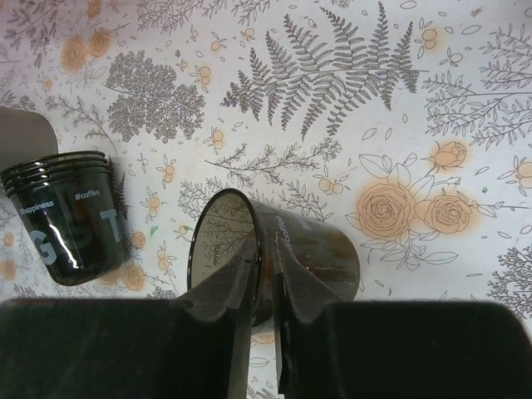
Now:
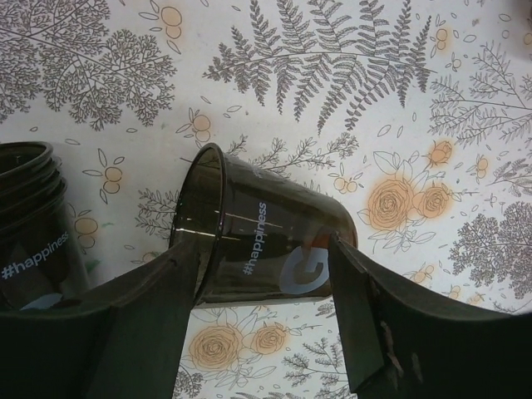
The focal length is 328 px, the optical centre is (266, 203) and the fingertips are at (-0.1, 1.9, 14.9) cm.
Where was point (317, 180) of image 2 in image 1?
[303, 180]
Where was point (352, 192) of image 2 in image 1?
[338, 194]
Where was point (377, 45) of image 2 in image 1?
[354, 59]
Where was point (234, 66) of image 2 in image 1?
[239, 96]
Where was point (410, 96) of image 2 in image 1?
[396, 98]
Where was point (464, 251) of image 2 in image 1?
[518, 291]
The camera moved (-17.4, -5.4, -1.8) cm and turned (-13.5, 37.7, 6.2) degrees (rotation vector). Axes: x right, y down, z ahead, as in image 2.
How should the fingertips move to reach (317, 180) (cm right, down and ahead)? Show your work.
Match in image 1: (303, 180)
Lens distortion: small
Corrected for the turn = (303, 180) rotated by (13.5, -37.7, -6.2) degrees = (53, 94)
Parallax in x = 53 - 317 = -264 px
Pixels from centre = 53 - 266 = -213 px
Depth = (focal length * move right - pixels from centre * move ahead) / parallax = (328 * (-17.4) - (-213) * (-1.8)) / (-264) = (-5707.2 - 383.4) / (-264) = -6090.6 / (-264) = 23.1 cm
Right of the camera = (x - centre x) * depth / focal length = (317 - 266) * 23.1 / 328 = 3.6 cm
Down from the camera = (y - centre y) * depth / focal length = (180 - 203) * 23.1 / 328 = -1.6 cm
From the fingertips = (right, down, depth) - fingertips = (3.6, -1.6, 23.1) - (-0.1, 1.9, 14.9) = (3.7, -3.5, 8.2) cm
Would the fingertips close on that exact spot? no
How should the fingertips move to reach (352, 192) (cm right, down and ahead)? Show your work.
Match in image 1: (338, 194)
Lens distortion: small
Corrected for the turn = (338, 194) rotated by (13.5, -37.7, -6.2) degrees = (102, 112)
Parallax in x = 102 - 352 = -250 px
Pixels from centre = 102 - 266 = -164 px
Depth = (focal length * move right - pixels from centre * move ahead) / parallax = (328 * (-17.4) - (-164) * (-1.8)) / (-250) = (-5707.2 - 295.2) / (-250) = -6002.4 / (-250) = 24.0 cm
Right of the camera = (x - centre x) * depth / focal length = (352 - 266) * 24.0 / 328 = 6.3 cm
Down from the camera = (y - centre y) * depth / focal length = (192 - 203) * 24.0 / 328 = -0.8 cm
From the fingertips = (right, down, depth) - fingertips = (6.3, -0.8, 24.0) - (-0.1, 1.9, 14.9) = (6.4, -2.7, 9.1) cm
Would the fingertips close on that exact spot? no
